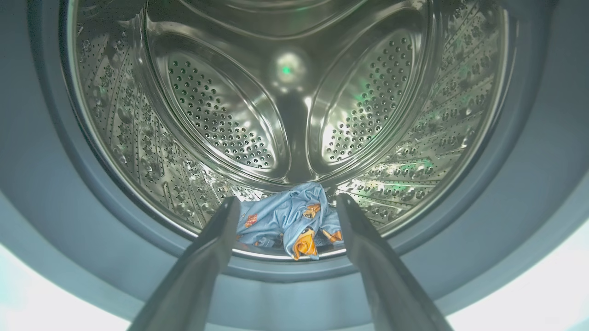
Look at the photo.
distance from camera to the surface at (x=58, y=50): 12 centimeters
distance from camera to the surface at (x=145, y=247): 18 centimeters
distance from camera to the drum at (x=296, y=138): 45 centimeters
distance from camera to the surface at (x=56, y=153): 13 centimeters
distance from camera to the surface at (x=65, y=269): 13 centimeters
